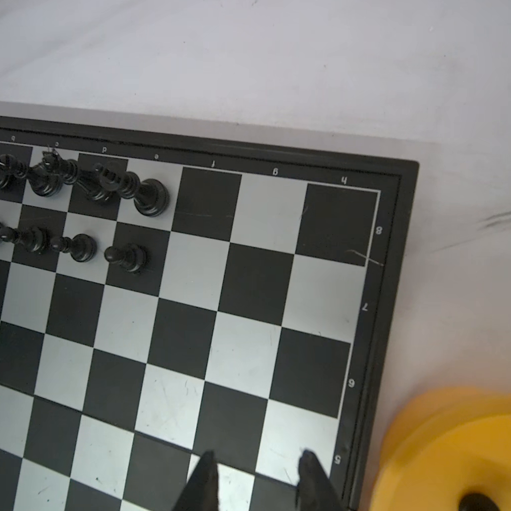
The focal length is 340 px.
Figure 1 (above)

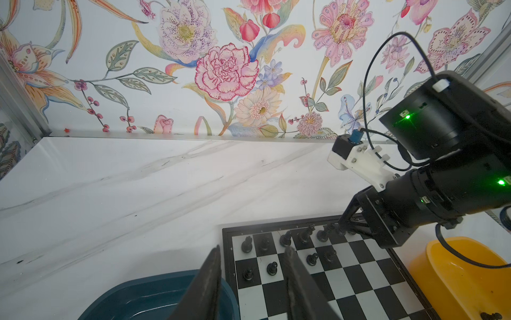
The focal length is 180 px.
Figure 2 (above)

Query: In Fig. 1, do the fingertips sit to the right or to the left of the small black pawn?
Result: right
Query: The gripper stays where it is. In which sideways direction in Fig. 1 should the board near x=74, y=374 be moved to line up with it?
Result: right
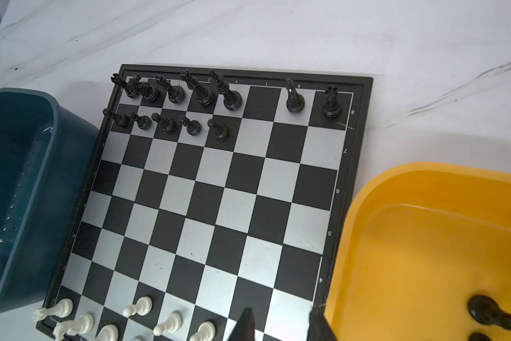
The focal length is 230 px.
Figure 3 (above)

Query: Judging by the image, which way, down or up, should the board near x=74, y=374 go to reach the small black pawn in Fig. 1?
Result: up
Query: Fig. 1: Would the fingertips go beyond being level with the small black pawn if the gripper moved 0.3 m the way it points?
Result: yep
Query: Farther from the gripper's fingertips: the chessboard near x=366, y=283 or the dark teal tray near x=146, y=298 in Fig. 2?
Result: chessboard
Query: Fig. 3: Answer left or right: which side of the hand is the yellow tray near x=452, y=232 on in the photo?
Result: right
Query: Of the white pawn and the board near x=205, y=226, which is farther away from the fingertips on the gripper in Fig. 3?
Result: white pawn
